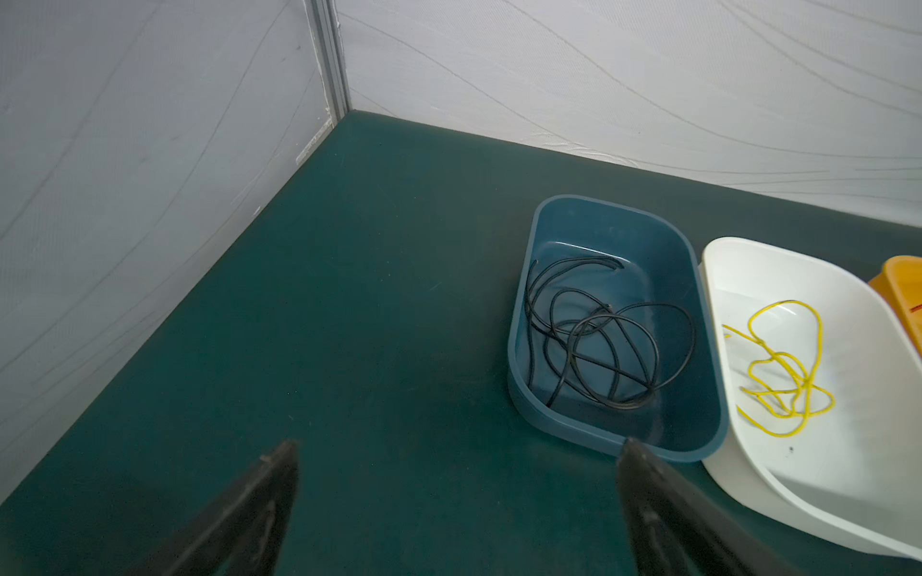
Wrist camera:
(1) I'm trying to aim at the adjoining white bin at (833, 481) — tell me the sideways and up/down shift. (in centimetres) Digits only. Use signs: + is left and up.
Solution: [-31.5, -17.4]
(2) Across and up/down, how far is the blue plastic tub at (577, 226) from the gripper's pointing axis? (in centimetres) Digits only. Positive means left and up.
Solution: [-15.1, -3.6]
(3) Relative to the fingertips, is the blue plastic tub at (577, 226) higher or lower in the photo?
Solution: higher
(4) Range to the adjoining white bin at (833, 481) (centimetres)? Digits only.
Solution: 26.7
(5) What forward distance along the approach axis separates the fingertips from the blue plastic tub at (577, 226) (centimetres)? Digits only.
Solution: 30.7
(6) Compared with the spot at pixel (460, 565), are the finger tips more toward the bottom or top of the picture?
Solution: top
